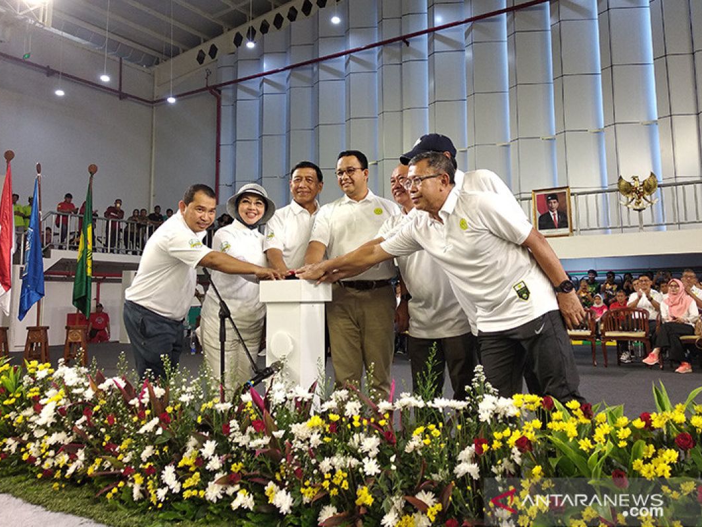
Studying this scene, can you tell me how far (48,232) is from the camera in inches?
415

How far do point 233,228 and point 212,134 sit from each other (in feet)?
43.4

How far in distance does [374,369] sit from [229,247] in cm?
99

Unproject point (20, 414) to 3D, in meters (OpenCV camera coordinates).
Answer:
(-1.33, 0.61, 2.14)

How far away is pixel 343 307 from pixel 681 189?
940 centimetres

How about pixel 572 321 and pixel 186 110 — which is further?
pixel 186 110

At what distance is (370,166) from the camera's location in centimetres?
1265

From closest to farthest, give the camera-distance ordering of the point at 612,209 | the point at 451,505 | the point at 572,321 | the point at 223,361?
the point at 451,505 < the point at 572,321 < the point at 223,361 < the point at 612,209

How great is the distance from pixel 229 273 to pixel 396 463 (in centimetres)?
131

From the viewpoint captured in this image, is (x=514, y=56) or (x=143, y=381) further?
(x=514, y=56)

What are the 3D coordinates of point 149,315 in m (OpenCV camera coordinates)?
(-1.01, 0.26, 2.64)

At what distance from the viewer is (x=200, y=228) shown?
2681 millimetres

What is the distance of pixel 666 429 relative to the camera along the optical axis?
1.19 metres

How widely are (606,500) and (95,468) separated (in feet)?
5.14

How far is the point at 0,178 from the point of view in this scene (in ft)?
38.4

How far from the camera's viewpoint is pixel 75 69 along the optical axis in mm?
14135

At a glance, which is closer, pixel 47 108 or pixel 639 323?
pixel 639 323

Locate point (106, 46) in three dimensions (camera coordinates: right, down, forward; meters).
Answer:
(-6.48, -5.76, 14.01)

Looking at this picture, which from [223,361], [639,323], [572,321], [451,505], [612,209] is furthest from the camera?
[612,209]

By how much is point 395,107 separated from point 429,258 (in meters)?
10.6

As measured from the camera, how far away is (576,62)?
1057cm

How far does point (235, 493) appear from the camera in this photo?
1510 mm

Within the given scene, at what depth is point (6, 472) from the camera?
206 centimetres
